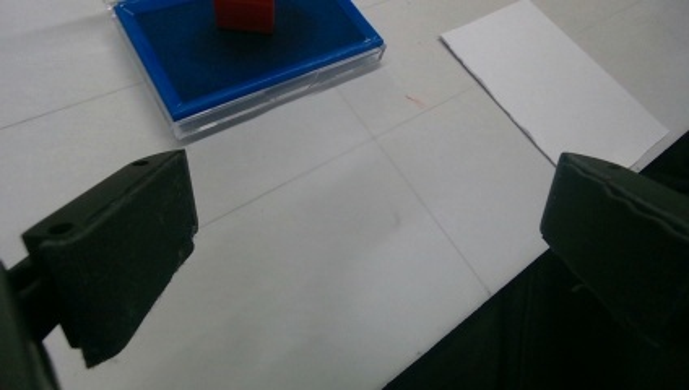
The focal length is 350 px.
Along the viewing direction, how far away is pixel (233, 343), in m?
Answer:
0.152
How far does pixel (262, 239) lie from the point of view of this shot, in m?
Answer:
0.173
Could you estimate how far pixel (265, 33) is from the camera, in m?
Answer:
0.207
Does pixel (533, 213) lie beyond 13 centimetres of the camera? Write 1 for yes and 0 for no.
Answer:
1
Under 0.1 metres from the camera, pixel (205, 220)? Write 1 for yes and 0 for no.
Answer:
0
